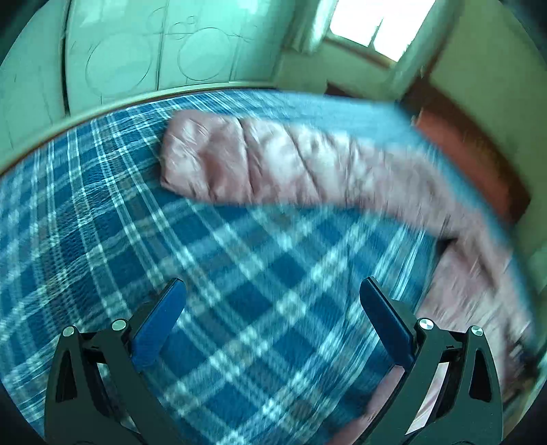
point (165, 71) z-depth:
1217 millimetres.
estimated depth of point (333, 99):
561 millimetres.
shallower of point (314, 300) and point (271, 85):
Point (314, 300).
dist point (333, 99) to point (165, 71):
1493 millimetres.
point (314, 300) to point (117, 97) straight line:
1847 millimetres.
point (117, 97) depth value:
1076 millimetres.
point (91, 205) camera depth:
149 millimetres.
